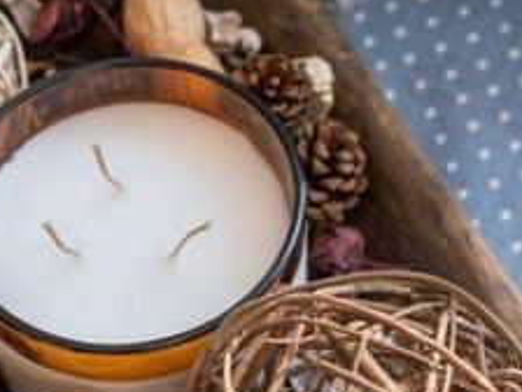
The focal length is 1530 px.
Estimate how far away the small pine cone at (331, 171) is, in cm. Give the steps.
Opposite edges: (329, 116), (341, 223)
Physical size: about 4.3 cm
Apparent size = sqrt((341 - 329)^2 + (223 - 116)^2) = 108 px
Distance = focal length * physical size / apparent size = 1530 * 4.3 / 108 = 60.9 cm
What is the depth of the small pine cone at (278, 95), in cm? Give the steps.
Opposite edges: (240, 62), (311, 137)
Physical size: about 4.1 cm
Apparent size = sqrt((311 - 240)^2 + (137 - 62)^2) = 103 px
Distance = focal length * physical size / apparent size = 1530 * 4.1 / 103 = 60.9 cm
